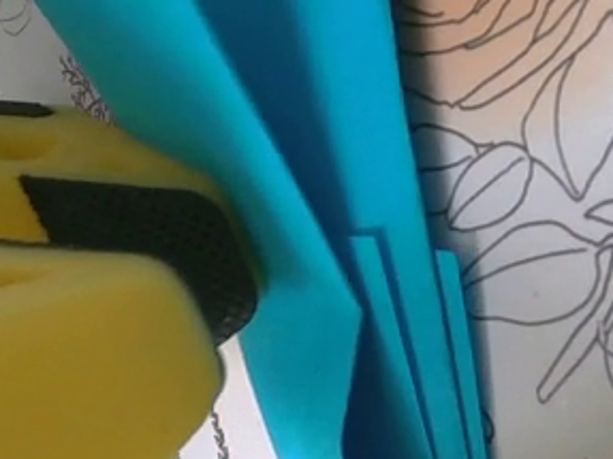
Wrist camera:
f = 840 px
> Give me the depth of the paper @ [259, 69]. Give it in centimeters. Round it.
Its depth is about 8cm.
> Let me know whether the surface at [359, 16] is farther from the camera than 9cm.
nope
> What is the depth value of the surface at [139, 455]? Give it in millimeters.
That's 73mm.
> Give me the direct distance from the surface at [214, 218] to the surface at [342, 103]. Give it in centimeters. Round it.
Estimated: 2cm.
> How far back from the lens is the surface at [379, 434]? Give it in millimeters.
It's about 79mm away.
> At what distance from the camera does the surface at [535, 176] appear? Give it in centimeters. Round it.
Approximately 6cm.
